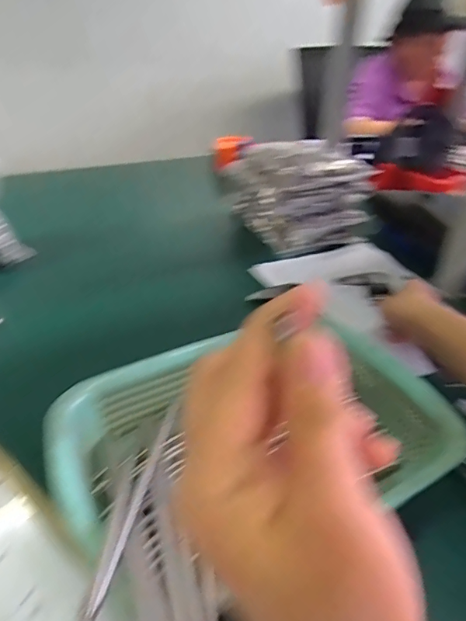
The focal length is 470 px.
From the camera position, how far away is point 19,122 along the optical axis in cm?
200.8

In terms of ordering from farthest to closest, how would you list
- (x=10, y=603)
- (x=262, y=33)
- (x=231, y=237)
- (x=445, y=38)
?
(x=262, y=33), (x=445, y=38), (x=231, y=237), (x=10, y=603)

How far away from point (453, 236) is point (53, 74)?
1.785m

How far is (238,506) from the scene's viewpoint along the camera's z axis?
127mm

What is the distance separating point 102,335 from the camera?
754 mm

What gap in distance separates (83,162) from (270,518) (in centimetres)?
223.3

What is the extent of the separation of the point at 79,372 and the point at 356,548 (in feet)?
2.285

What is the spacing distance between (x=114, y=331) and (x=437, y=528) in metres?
0.518

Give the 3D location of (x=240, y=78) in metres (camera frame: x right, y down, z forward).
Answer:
(0.025, -0.784, 1.599)

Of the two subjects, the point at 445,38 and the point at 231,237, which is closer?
the point at 231,237

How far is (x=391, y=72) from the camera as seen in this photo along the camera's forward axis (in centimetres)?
131.1

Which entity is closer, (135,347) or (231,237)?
(135,347)

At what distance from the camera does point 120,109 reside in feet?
6.329

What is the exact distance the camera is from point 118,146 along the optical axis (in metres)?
2.039

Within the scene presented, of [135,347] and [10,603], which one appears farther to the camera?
[135,347]

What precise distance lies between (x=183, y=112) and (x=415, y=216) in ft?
4.484

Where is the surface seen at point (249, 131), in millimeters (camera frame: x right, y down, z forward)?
(61, -657, 1736)

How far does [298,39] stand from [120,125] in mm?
927

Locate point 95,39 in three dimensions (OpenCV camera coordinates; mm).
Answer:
(-509, -1004, 1755)

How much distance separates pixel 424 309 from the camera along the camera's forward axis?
18.58 inches

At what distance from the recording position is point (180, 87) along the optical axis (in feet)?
5.810

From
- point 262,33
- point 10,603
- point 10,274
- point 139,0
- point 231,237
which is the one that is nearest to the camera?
point 10,603

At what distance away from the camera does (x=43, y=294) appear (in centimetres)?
73.7
